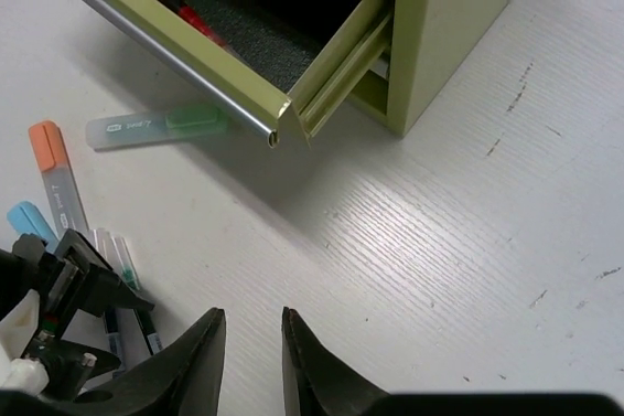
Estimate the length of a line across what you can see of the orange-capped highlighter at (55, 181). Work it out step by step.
True size ≈ 2.4 cm
Endpoints: (44, 185), (73, 176)
Size in the image = √((73 − 44)² + (185 − 176)²) = 30 px
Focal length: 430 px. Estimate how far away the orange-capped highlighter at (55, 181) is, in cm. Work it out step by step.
Depth = focal length × true size / size in the image = 430 × 2.4 / 30 = 34.4 cm
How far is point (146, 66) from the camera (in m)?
0.354
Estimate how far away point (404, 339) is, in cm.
29.1
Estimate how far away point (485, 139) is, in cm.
29.1
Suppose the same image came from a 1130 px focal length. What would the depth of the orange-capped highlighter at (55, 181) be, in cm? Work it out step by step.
Depth = focal length × true size / size in the image = 1130 × 2.4 / 30 = 90.4 cm
